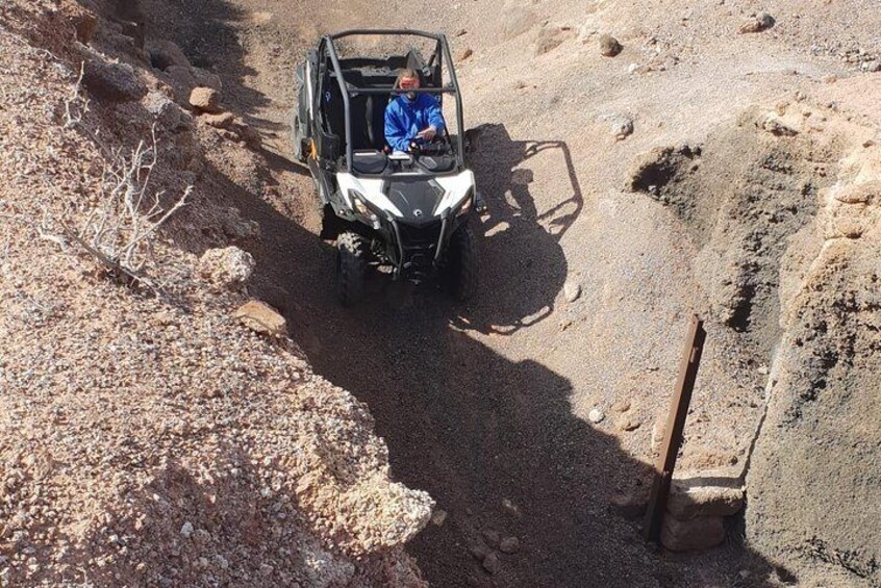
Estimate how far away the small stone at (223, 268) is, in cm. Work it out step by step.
Edges: (198, 265), (256, 265)
Physical span ≈ 38.8 cm
Apparent span = 256 - 198 = 58 px
Focal length ≈ 970 px
Depth = focal length · physical span / apparent span = 970 · 38.8 / 58 = 648.9 cm
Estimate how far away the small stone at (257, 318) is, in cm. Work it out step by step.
Edges: (240, 305), (284, 335)
Physical span ≈ 33.7 cm
Apparent span = √((284 - 240)² + (335 - 305)²) = 53 px
Depth = focal length · physical span / apparent span = 970 · 33.7 / 53 = 616.8 cm
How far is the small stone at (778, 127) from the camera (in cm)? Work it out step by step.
Edges: (766, 117), (793, 136)
Physical span ≈ 25.4 cm
Apparent span = √((793 - 766)² + (136 - 117)²) = 33 px
Depth = focal length · physical span / apparent span = 970 · 25.4 / 33 = 746.6 cm
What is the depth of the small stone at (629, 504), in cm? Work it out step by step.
Edges: (609, 503), (648, 503)
Physical span ≈ 32.0 cm
Apparent span = 648 - 609 = 39 px
Depth = focal length · physical span / apparent span = 970 · 32.0 / 39 = 795.9 cm
